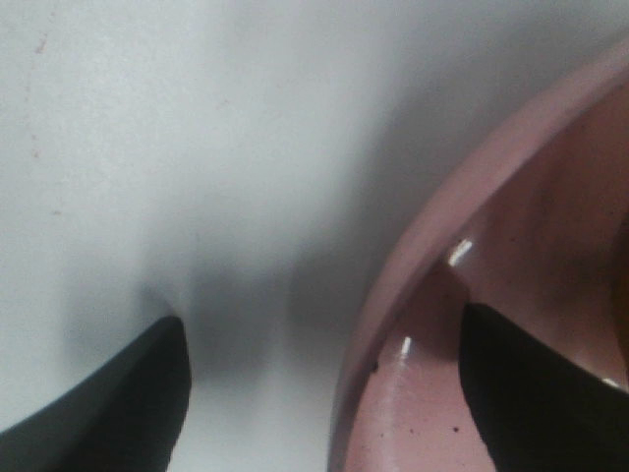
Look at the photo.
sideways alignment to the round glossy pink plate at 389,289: Right: 1.7 centimetres.
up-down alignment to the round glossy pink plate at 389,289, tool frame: Up: 1.7 centimetres.
